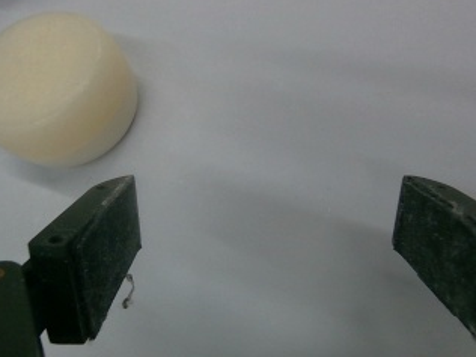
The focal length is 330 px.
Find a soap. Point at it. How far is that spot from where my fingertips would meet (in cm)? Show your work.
Where the fingertips would meet: at (266, 195), depth ~ 11.2 cm
Soap: at (51, 88), depth ~ 12.5 cm
Ahead = object depth - fingertip depth = 12.5 - 11.2 = 1.3 cm
Right of the fingertips ~ -8.1 cm
Down from the fingertips ~ -4.0 cm
Total distance = sqrt(ahead**2 + right**2 + down**2) = sqrt(1.3**2 + (-8.1)**2 + (-4.0)**2) = 9.1 cm
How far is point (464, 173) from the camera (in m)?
0.119
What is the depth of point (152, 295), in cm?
12.2
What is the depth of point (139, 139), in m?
0.149
